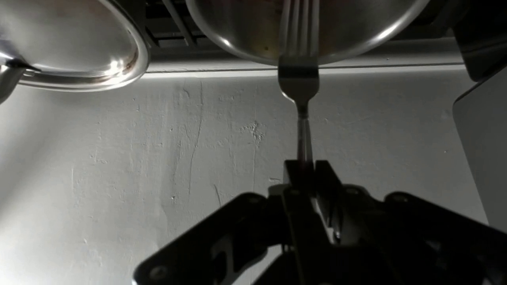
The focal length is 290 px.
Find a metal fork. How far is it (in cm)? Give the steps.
Pixel: (298, 59)
Edges: (278, 83), (318, 83)
Span in pixels = 318 − 278 = 40 px
Physical span ≈ 2.4 cm
Depth = focal length × physical span / span in pixels = 290 × 2.4 / 40 = 17.4 cm
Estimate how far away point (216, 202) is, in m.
0.433
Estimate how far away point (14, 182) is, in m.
0.479
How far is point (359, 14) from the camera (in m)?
0.233
